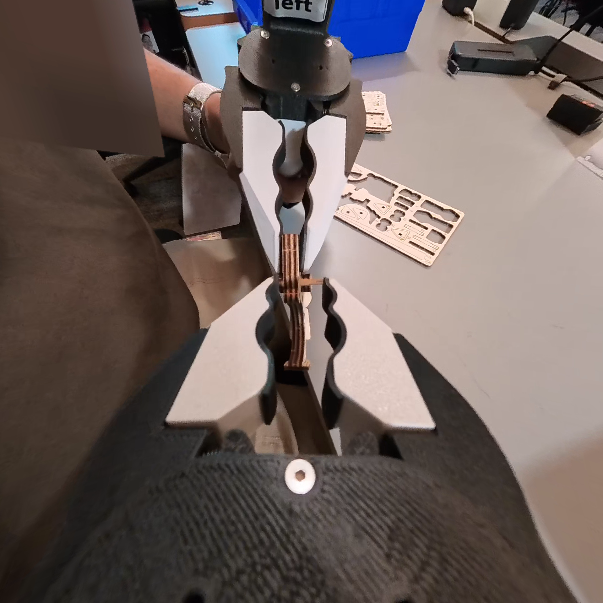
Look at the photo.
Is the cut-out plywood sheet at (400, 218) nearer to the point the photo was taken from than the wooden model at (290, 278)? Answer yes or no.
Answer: no
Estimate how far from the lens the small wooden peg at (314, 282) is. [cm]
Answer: Somewhere near 15.4 cm.
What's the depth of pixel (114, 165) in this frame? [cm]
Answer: Roughly 142.0 cm.
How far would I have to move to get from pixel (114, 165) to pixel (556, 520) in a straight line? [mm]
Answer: ~1969 mm
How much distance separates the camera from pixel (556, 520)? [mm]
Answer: About 161 mm.
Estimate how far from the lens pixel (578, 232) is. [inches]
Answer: The depth is 10.7 in.
